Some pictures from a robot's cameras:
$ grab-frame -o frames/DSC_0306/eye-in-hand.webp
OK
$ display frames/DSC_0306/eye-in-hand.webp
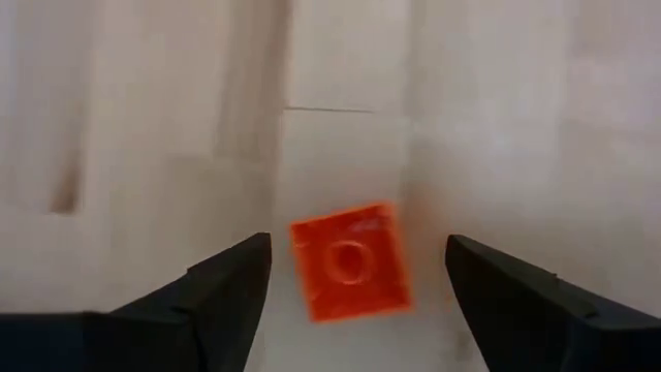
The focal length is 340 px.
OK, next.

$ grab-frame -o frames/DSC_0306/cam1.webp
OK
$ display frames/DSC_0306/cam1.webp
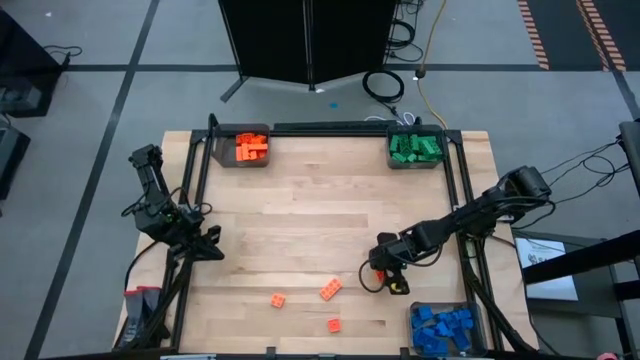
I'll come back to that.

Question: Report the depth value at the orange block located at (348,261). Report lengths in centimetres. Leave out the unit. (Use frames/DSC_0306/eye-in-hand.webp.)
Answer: 10.2

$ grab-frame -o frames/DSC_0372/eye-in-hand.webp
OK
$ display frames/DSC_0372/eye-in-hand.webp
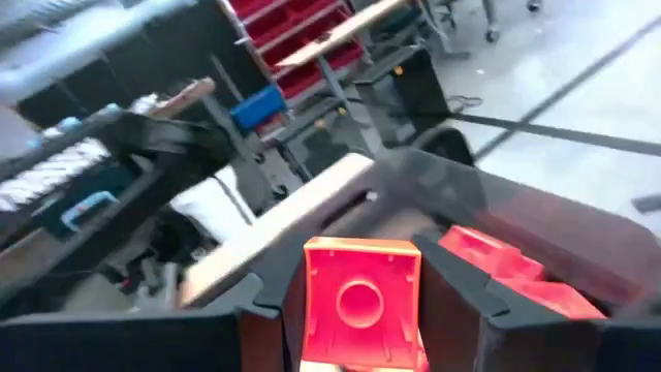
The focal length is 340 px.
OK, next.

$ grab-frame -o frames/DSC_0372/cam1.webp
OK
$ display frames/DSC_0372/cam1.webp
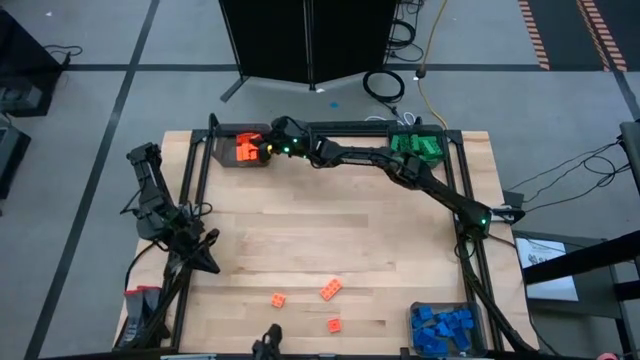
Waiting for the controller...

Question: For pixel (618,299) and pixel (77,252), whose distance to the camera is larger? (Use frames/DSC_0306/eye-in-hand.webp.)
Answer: pixel (77,252)

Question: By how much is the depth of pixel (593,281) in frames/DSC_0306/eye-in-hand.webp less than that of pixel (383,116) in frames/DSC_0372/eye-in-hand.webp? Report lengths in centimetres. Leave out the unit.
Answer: 213.5

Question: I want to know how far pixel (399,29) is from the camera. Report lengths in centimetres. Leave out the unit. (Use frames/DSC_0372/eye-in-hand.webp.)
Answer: 345.6

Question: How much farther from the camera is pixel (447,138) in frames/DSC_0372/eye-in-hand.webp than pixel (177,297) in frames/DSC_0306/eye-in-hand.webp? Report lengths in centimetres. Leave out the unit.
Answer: 29.1

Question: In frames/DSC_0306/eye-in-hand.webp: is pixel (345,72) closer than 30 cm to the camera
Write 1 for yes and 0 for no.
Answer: 1

